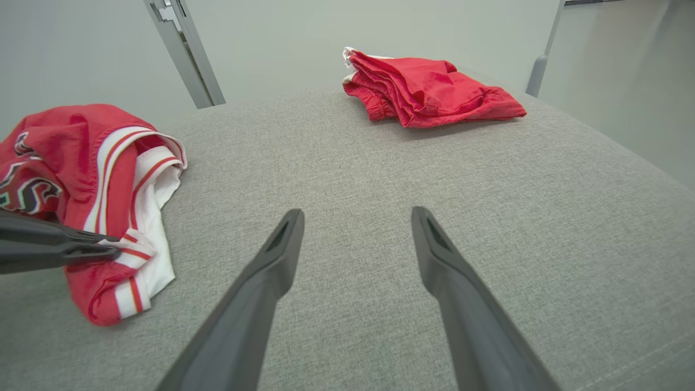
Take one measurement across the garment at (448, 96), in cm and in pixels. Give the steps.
Real size ≈ 21.1 cm
Edges: (343, 82), (522, 107)
Apparent size = sqrt((522 - 343)^2 + (107 - 82)^2) = 181 px
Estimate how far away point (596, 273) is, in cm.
17.1
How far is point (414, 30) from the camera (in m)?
0.70
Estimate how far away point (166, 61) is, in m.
0.62
